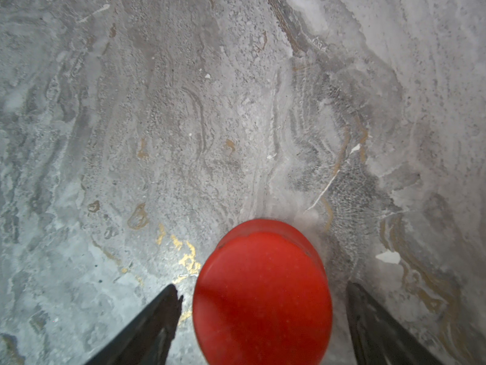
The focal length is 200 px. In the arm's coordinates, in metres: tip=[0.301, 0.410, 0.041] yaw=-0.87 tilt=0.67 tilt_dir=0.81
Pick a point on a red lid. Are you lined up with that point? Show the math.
Red lid: pixel (262, 293)
Spot straight below the gripper: (266, 296)
Error right in the picture ≈ -0.001 m
Error up in the picture ≈ 0.003 m
Picture right, in the arm's axes = (cos(yaw), sin(yaw)) = (cos(-0.87), sin(-0.87)) = (0.645, -0.764)
Picture up, in the arm's axes = (-sin(yaw), cos(yaw)) = (0.764, 0.645)
Move = error right × picture right + error up × picture up = -0.001 × (0.645, -0.764) + 0.003 × (0.764, 0.645) = (0.002, 0.003) m
Target = tip + move = (0.301, 0.410) + (0.002, 0.003) = (0.303, 0.413) m
Length of the move = √(0.002² + 0.003²) = 0.004 m
Lined up (within 0.02 m)? 0.004 < 0.02, so yes
